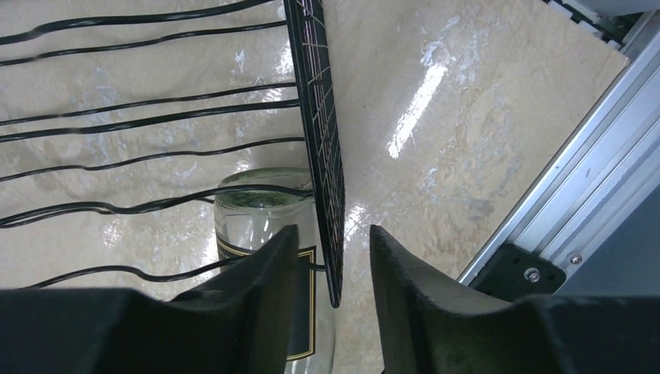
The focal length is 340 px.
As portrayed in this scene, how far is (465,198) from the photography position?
0.293 meters

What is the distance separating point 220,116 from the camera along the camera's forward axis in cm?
26.5

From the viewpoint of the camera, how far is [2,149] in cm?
27.7

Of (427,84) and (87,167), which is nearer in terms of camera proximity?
(427,84)

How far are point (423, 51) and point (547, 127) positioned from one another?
11.9cm

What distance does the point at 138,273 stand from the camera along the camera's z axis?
32.5cm

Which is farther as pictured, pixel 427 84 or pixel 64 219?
pixel 64 219

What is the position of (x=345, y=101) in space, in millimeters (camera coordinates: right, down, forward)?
(7, -69, 261)

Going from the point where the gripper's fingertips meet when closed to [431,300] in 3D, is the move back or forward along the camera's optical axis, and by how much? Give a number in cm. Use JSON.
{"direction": "back", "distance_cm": 7.5}

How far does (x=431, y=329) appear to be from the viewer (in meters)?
0.031

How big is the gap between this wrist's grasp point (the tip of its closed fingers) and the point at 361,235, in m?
0.162

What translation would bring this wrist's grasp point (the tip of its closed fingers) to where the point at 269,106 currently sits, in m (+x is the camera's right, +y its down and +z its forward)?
(-0.050, -0.092, 0.114)

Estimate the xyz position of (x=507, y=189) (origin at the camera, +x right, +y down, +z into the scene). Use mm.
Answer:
(148, -2, 290)

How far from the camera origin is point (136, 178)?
28.6 centimetres

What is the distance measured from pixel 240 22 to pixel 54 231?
0.842ft

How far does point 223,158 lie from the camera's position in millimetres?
279

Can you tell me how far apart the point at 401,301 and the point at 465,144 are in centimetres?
22.9

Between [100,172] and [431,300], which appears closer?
[431,300]

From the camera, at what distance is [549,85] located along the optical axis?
10.06 inches

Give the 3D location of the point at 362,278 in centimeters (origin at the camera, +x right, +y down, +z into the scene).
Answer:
(2.5, 8.4, 32.6)

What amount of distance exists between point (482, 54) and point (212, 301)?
9.94 inches

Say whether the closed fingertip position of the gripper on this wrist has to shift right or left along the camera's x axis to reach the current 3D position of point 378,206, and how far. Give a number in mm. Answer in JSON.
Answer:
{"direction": "right", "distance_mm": 39}

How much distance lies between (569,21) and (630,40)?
0.172ft

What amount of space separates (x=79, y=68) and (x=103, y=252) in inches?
6.52

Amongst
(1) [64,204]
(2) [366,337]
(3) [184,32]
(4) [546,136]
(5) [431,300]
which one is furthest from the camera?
(2) [366,337]

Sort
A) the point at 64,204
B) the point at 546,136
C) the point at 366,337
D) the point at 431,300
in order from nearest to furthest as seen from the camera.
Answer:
the point at 431,300
the point at 546,136
the point at 64,204
the point at 366,337

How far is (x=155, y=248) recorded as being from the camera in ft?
1.027
